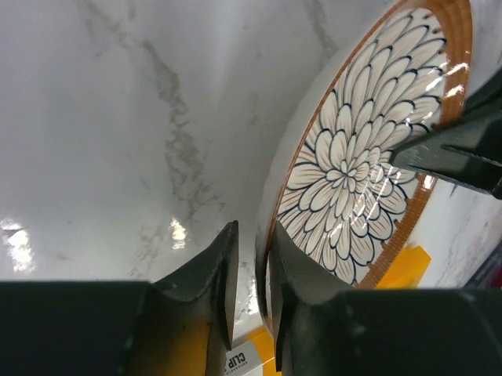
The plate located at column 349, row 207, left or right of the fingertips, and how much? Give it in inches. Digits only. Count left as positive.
-2.8

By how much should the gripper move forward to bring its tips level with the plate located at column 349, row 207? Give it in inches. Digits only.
2.0

